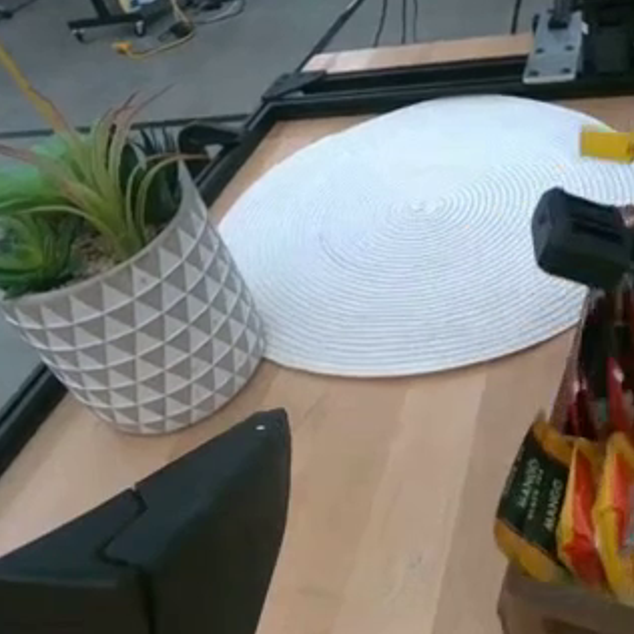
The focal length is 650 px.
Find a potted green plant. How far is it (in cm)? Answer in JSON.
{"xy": [113, 281], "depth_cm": 33.8}
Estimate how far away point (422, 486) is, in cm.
35.1
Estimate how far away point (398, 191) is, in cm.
57.4
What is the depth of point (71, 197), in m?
0.335
